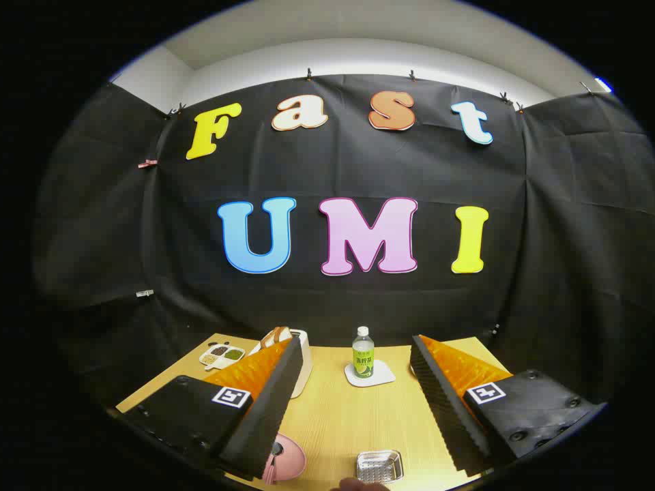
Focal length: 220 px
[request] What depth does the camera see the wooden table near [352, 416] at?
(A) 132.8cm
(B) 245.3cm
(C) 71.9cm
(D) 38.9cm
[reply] D
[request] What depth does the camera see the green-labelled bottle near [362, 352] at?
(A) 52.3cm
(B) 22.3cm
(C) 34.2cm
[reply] A
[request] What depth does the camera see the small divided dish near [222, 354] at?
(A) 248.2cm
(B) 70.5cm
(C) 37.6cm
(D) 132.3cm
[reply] B
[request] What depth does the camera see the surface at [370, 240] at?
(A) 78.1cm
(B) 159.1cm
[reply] A
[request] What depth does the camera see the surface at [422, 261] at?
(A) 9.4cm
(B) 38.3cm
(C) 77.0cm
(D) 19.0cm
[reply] C
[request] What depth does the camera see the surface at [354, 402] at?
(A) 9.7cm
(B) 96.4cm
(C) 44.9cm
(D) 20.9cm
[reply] C
